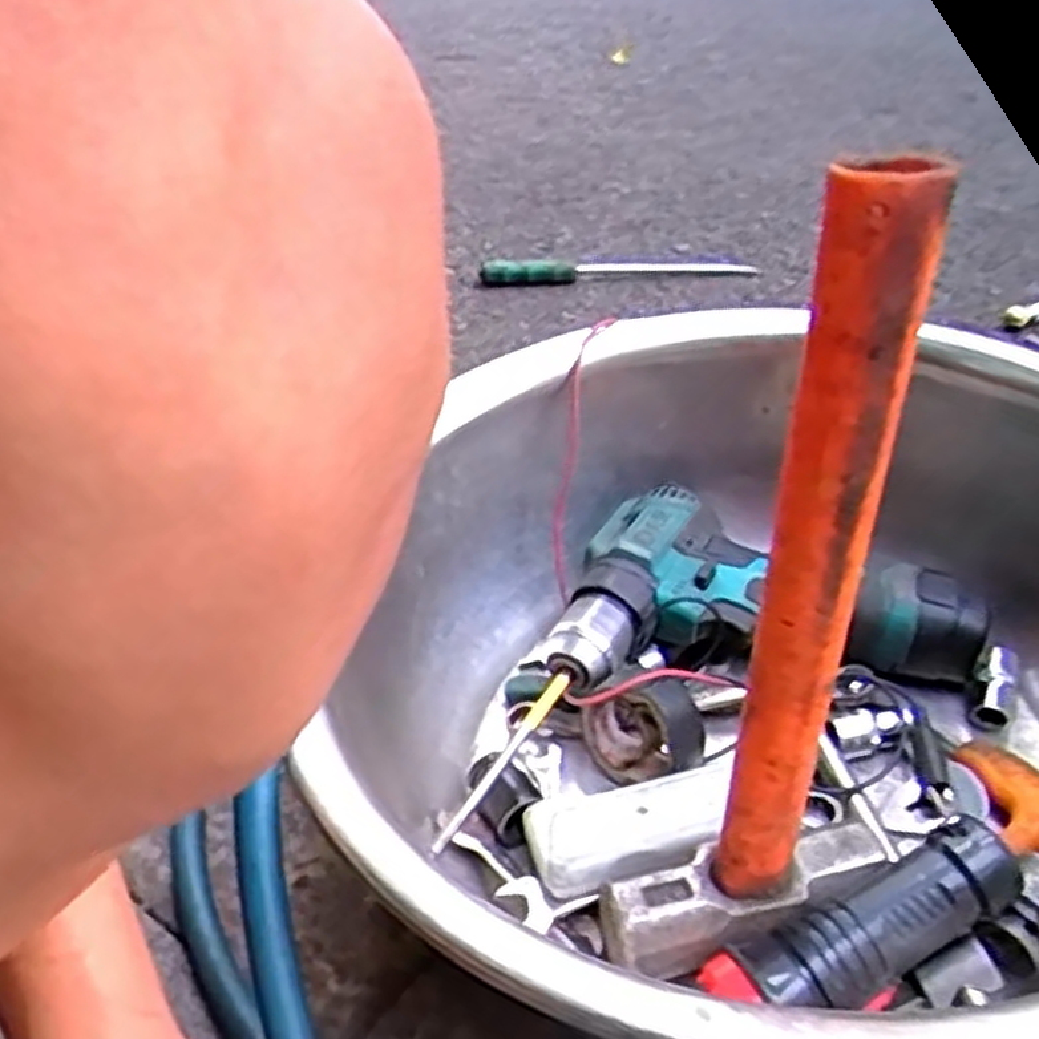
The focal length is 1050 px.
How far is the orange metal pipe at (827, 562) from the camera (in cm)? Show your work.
Edge pixels: (893, 155), (776, 890)
True span ≈ 24.2 cm
Span in pixels = √((893 - 776)² + (890 - 155)²) = 744 px
Distance from the camera = focal length · true span / span in pixels = 1050 · 24.2 / 744 = 34.2 cm
